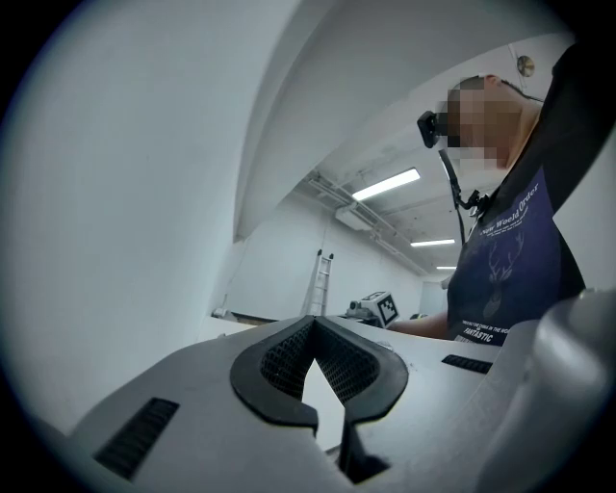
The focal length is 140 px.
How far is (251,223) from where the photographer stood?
1.503 m

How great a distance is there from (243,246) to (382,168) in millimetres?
3408

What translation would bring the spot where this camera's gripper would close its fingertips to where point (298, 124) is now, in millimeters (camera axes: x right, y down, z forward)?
(-43, -391, 221)

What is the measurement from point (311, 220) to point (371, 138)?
2501 millimetres

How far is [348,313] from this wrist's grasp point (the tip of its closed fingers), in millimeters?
243

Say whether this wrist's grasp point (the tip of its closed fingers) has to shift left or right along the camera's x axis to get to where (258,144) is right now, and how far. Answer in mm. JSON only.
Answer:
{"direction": "left", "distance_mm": 191}

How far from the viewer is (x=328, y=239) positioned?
4.238 meters

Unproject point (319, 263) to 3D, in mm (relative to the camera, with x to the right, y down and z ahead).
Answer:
(206, 456, 3944)

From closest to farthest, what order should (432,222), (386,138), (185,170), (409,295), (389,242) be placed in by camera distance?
1. (185,170)
2. (386,138)
3. (432,222)
4. (389,242)
5. (409,295)

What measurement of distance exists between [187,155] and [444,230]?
580.6 cm

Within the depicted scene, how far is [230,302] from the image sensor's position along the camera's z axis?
284.5 cm

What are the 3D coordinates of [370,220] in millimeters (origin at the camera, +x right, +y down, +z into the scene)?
(1652, -730, 3906)

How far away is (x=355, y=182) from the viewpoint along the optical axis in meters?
3.309

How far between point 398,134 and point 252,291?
417.7 centimetres

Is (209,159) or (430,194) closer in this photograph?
(209,159)

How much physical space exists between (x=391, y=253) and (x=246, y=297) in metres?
5.510

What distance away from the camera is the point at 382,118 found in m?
1.636

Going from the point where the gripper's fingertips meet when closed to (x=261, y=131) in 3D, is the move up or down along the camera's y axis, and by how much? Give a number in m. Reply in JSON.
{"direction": "up", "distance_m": 0.400}

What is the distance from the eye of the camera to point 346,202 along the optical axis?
375.6 cm

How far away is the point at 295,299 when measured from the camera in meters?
3.610

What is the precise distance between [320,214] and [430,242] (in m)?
3.515

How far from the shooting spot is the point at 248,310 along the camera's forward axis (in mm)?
3033

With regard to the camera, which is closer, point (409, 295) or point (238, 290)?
point (238, 290)

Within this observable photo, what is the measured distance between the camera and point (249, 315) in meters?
3.027

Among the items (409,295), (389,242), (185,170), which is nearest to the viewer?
(185,170)

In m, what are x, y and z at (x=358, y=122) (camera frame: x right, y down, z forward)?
(0.115, -0.306, 0.284)

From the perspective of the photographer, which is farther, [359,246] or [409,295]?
[409,295]
